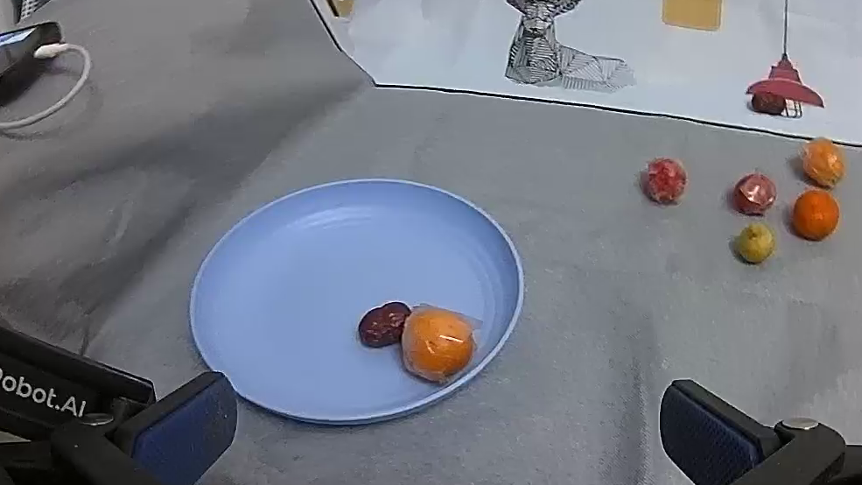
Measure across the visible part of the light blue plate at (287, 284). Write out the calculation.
True span ≈ 19.9 cm
Edge pixels: (193, 334), (521, 268)
Span in pixels = √((521 − 193)² + (334 − 268)²) = 335 px
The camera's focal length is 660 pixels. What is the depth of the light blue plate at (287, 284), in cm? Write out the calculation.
Depth = focal length × true span ÷ span in pixels = 660 × 19.9 ÷ 335 = 39.2 cm
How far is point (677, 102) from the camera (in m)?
0.58
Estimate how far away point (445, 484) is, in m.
0.31
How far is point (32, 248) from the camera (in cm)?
30.1
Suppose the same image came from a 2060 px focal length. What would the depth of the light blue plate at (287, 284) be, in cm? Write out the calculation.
Depth = focal length × true span ÷ span in pixels = 2060 × 19.9 ÷ 335 = 122.4 cm
